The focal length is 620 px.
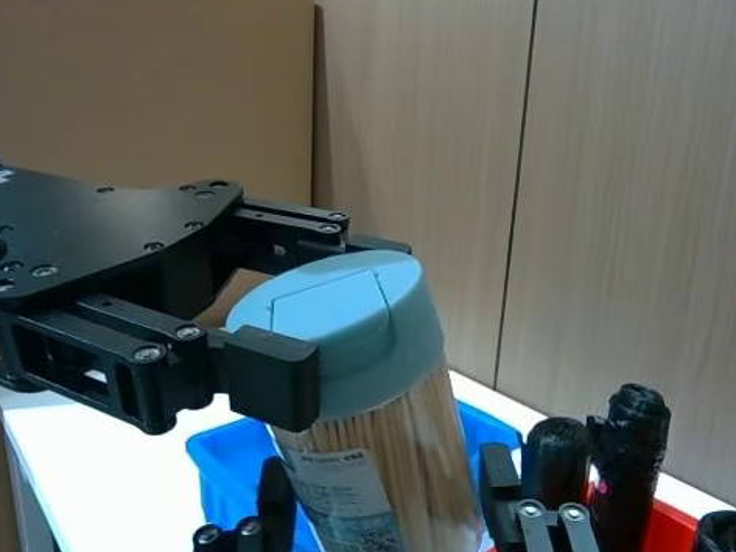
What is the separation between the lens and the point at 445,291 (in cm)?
82.0

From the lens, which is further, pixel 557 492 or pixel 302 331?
pixel 557 492

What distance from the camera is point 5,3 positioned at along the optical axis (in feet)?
2.18

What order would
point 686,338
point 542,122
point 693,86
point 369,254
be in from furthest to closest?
point 542,122 → point 686,338 → point 693,86 → point 369,254

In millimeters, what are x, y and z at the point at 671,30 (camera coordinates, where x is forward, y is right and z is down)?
(547, 273, -222)

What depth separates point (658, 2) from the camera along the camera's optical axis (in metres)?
0.55

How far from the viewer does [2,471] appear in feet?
2.51

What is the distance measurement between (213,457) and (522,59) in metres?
0.52

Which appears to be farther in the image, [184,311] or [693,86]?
[693,86]

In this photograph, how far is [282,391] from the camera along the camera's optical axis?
0.12 metres

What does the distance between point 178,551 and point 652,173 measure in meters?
0.54

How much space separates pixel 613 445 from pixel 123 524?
397mm

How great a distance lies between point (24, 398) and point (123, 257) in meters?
0.67

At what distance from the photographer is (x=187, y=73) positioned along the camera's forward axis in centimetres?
82.2

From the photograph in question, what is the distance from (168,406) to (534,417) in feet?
2.15

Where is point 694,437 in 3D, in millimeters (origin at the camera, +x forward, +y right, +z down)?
(583, 315, 156)

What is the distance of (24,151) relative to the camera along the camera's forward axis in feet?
2.35

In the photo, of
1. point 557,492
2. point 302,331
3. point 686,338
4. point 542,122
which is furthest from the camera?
point 542,122

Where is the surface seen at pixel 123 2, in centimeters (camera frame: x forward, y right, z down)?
(74.5, -29.7, -33.3)

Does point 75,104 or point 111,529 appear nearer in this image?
point 111,529

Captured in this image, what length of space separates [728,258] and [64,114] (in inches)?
28.90

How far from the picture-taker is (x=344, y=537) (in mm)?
165

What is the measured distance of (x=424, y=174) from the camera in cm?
81.7
